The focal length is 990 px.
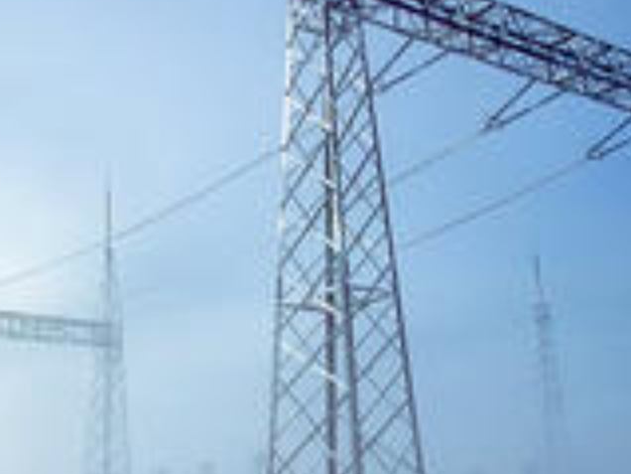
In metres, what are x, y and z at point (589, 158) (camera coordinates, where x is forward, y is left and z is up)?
(20.18, -5.60, 1.60)

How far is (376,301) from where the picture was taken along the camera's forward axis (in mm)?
14053

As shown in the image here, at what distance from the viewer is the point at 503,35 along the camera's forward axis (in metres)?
17.8

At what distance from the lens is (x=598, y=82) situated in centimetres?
1968

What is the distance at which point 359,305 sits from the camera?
45.8 feet

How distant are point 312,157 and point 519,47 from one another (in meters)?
5.60

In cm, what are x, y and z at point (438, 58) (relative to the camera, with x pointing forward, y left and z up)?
(1714, -213, 310)

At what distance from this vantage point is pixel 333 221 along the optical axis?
14.0 m

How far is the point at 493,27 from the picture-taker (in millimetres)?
17525

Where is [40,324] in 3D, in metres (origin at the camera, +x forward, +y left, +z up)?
(34.28, 9.54, -3.02)

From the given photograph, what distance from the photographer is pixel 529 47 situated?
18.2 meters

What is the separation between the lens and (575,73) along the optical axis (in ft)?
62.6

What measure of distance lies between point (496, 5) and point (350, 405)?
821 cm

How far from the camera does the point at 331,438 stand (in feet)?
43.7

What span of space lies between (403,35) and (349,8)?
162 cm
